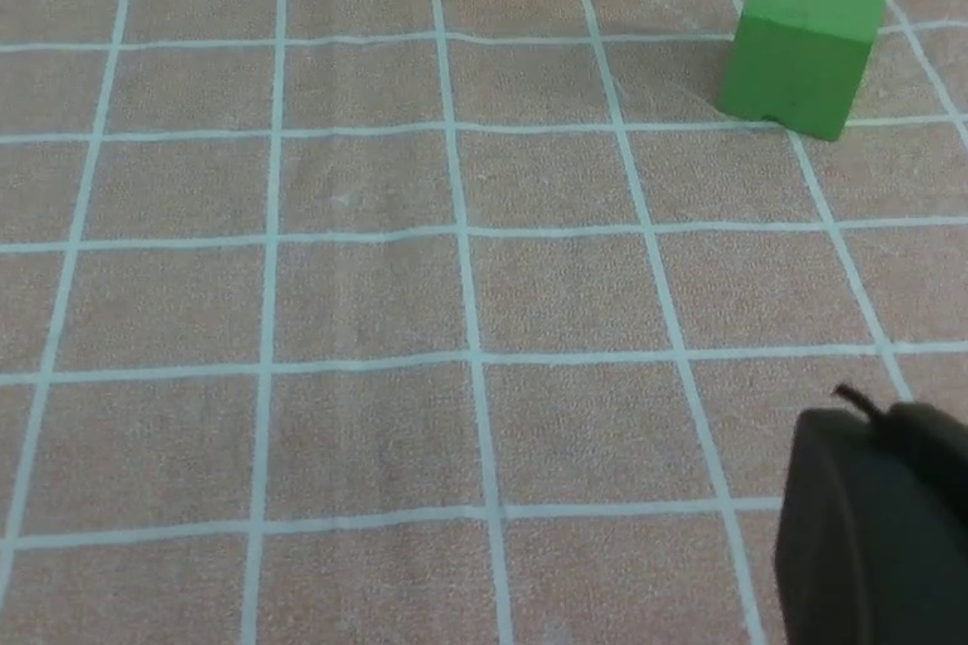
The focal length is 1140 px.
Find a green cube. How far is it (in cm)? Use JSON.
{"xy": [817, 0], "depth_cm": 30.1}
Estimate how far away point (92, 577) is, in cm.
21.4
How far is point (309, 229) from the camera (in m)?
0.28
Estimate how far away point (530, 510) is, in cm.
22.9
